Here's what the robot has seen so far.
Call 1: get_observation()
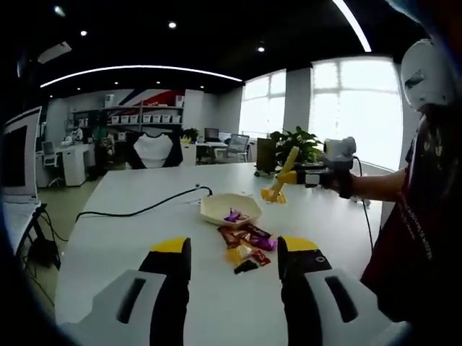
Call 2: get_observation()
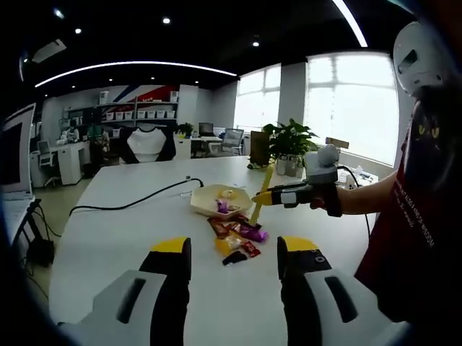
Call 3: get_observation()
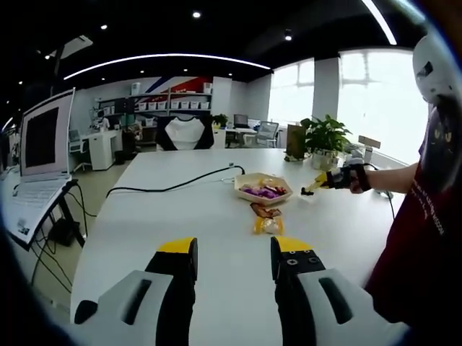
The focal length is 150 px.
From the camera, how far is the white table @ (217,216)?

about 38.7 cm

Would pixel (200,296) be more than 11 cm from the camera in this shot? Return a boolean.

true

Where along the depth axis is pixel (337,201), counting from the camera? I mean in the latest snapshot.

about 48.9 cm

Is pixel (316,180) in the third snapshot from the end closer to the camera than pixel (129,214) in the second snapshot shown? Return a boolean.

true

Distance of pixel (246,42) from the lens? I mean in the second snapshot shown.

about 226.9 cm

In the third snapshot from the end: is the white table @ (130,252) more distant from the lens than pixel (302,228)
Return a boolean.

false

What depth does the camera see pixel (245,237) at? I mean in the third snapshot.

about 31.9 cm

